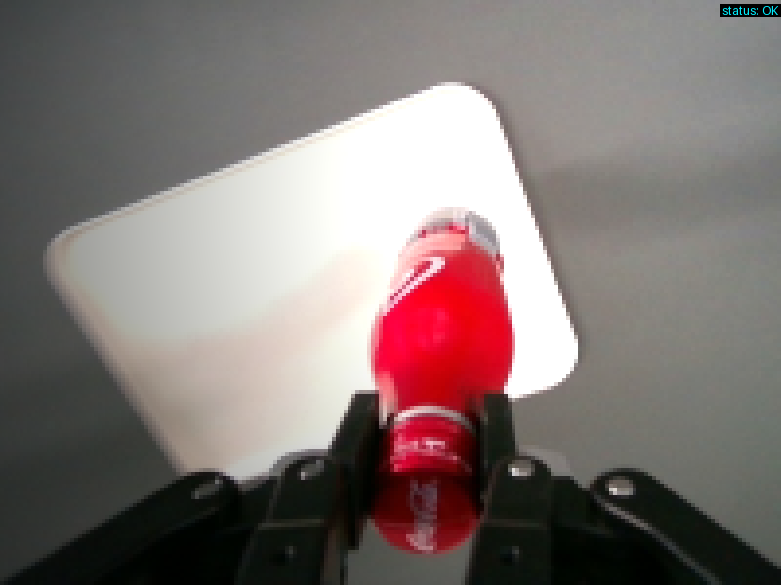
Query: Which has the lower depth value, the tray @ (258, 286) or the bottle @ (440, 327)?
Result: the bottle
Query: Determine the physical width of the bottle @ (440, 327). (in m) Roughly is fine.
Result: 0.04m
